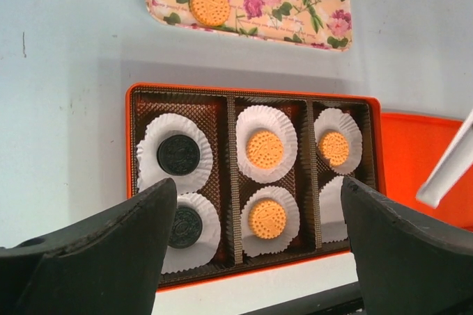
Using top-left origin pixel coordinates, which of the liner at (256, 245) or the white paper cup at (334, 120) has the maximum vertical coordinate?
The liner
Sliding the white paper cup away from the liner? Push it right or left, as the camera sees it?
Right
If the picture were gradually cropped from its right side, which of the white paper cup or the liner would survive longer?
The liner
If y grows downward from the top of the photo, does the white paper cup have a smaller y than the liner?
Yes
